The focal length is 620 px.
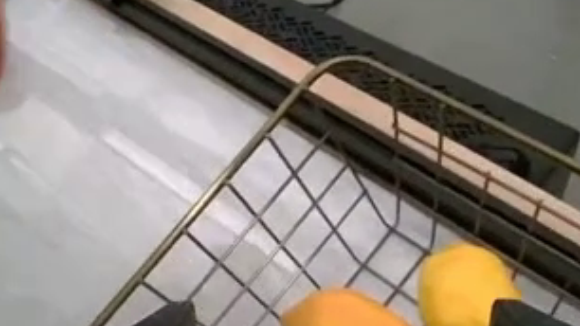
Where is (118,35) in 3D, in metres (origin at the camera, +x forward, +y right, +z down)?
(0.534, -0.146, -0.107)

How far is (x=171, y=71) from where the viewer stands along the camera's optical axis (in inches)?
19.57

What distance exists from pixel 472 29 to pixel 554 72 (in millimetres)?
234

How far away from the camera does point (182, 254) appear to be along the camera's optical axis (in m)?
0.410

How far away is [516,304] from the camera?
0.334 feet

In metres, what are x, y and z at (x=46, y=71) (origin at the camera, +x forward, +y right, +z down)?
(0.538, -0.210, -0.078)

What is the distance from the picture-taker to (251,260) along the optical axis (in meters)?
0.395

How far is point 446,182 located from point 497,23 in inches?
50.46

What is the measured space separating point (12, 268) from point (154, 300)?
0.405ft

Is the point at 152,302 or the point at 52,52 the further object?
the point at 52,52

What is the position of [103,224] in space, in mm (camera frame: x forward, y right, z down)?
(441, -135, 45)

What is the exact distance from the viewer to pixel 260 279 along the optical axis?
0.387 meters

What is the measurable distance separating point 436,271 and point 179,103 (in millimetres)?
251

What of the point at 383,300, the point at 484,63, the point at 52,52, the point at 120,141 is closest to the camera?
the point at 383,300

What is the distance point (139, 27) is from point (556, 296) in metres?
0.382

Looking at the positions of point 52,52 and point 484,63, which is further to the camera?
point 484,63

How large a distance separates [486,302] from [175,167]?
245 millimetres

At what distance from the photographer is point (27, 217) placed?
0.463 metres

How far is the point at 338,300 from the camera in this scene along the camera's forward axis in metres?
0.318

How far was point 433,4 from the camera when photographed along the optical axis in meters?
1.628

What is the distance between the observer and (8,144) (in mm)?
506

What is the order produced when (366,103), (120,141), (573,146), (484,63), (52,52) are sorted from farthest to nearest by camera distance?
(484,63) → (573,146) → (52,52) → (120,141) → (366,103)
